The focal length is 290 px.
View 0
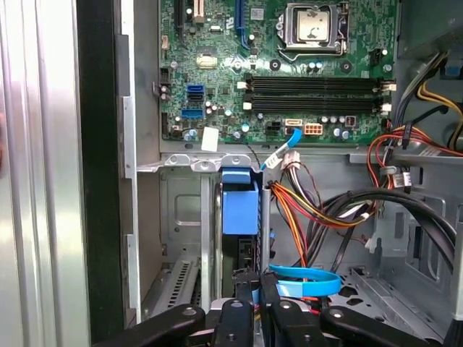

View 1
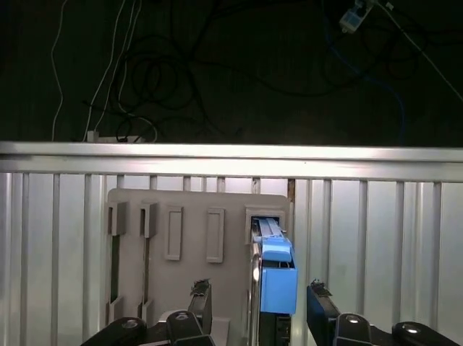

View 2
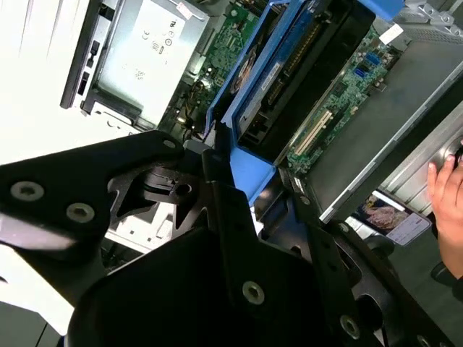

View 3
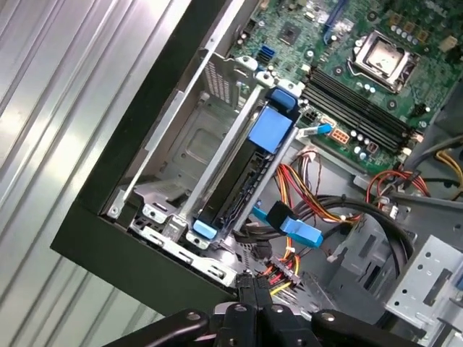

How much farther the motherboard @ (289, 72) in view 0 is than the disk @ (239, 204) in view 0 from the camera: 133 mm.
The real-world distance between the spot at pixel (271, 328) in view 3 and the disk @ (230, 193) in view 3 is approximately 109 mm.
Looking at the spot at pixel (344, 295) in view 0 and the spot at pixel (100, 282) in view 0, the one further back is the spot at pixel (344, 295) in view 0.
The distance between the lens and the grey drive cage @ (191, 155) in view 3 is 350 mm.
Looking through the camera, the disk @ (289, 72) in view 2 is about 132 mm away.
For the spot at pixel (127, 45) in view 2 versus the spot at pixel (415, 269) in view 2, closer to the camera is the spot at pixel (127, 45) in view 2.
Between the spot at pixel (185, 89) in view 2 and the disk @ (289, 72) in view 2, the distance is 338 mm.
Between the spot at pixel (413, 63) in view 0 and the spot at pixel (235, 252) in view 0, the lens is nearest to the spot at pixel (235, 252) in view 0.
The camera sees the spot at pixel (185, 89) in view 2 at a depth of 445 mm.
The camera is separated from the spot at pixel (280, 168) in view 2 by 143 mm.
